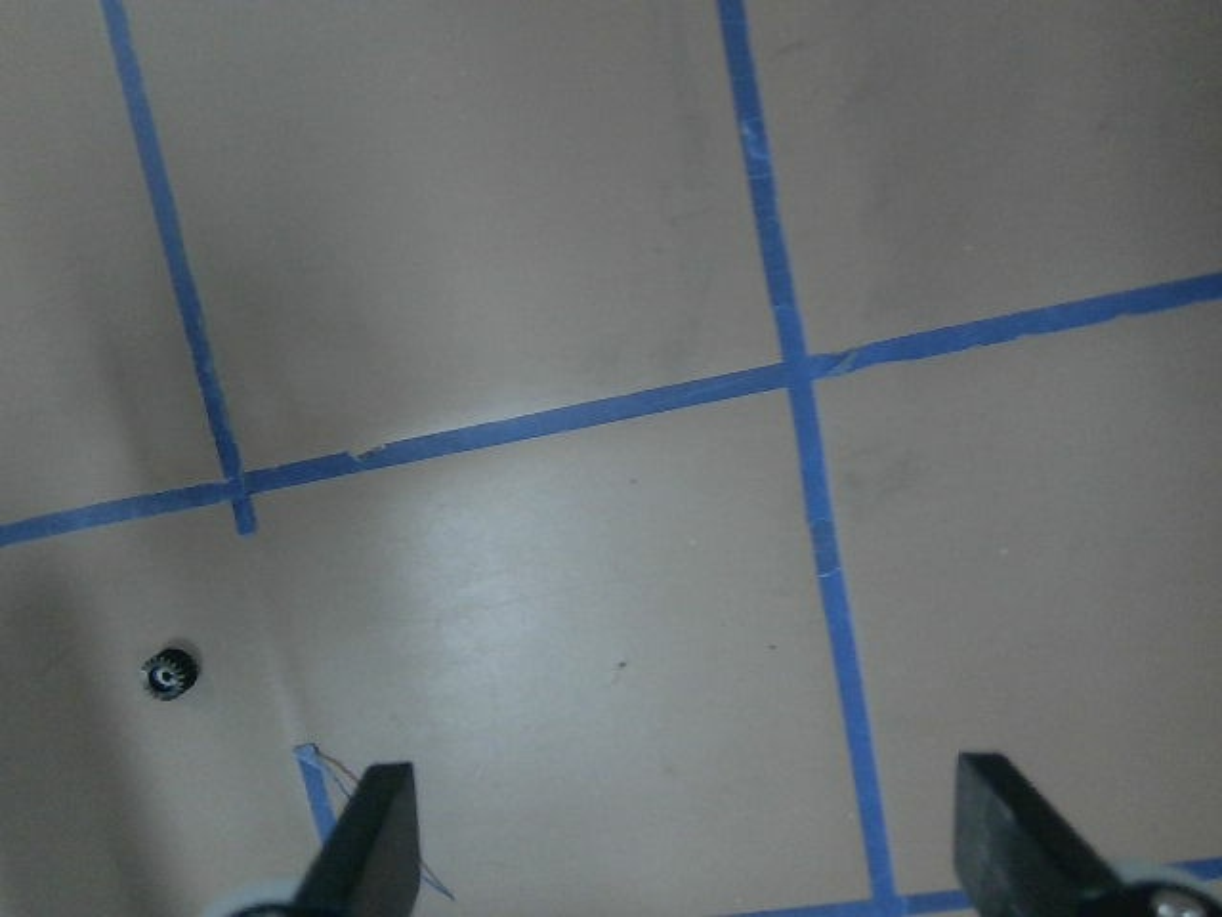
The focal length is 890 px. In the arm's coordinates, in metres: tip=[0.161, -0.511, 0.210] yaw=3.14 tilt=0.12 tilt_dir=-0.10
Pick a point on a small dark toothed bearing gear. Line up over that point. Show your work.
Small dark toothed bearing gear: at (172, 669)
Where the gripper would land: (703, 543)
Gap right in the picture: about -0.241 m
Gap up in the picture: about -0.057 m
Picture right, in the arm's axes = (cos(yaw), sin(yaw)) = (cos(3.14), sin(3.14)) = (-1.000, 0.002)
Picture up, in the arm's axes = (-sin(yaw), cos(yaw)) = (-0.002, -1.000)
Move = gap right * picture right + gap up * picture up = -0.241 * (-1.000, 0.002) + (-0.057) * (-0.002, -1.000) = (0.241, 0.057) m
Target = tip + move = (0.161, -0.511) + (0.241, 0.057) = (0.402, -0.454) m
Length of the move = sqrt(0.241^2 + 0.057^2) = 0.248 m
Lined up before the move (within 0.02 m)? 0.248 >= 0.02, so no
